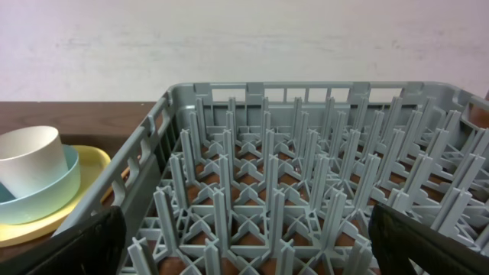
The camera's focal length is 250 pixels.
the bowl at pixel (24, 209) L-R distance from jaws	left by 248 mm
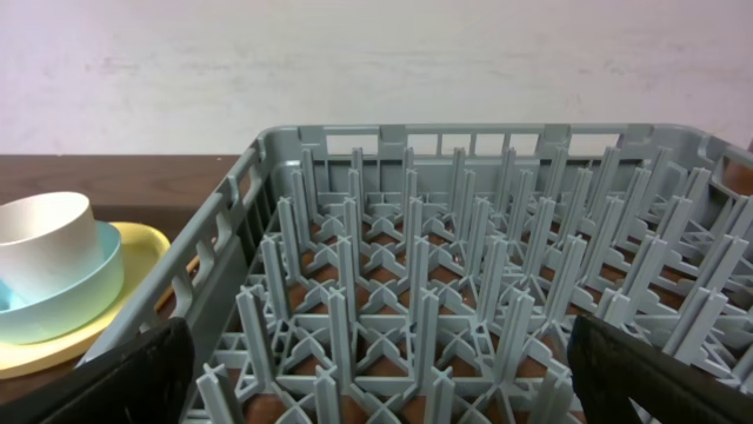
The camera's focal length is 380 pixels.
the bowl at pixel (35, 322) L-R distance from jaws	left by 250 mm
